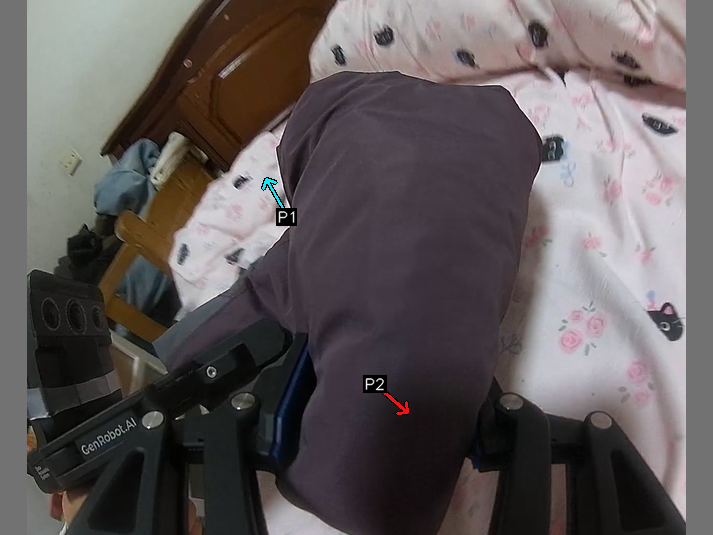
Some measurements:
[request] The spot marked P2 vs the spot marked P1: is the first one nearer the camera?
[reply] Yes
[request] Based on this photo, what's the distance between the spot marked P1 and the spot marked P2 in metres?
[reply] 0.400 metres
